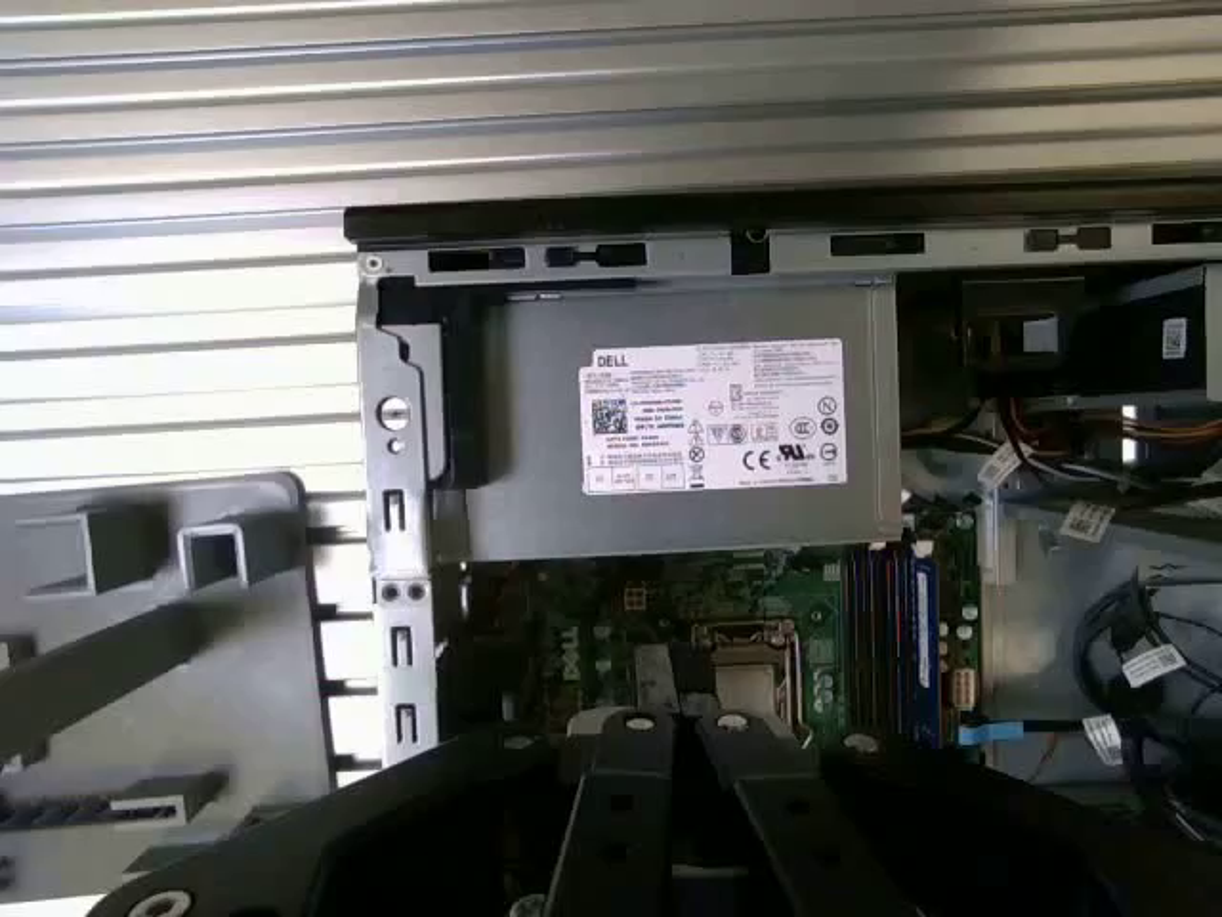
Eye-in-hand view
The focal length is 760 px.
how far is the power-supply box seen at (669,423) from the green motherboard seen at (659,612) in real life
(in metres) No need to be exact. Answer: 0.17 m
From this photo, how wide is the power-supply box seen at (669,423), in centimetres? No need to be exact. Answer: 8 cm
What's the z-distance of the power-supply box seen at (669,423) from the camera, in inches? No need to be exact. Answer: 9 in
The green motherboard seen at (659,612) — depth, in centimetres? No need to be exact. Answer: 37 cm
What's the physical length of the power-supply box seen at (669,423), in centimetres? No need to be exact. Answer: 12 cm
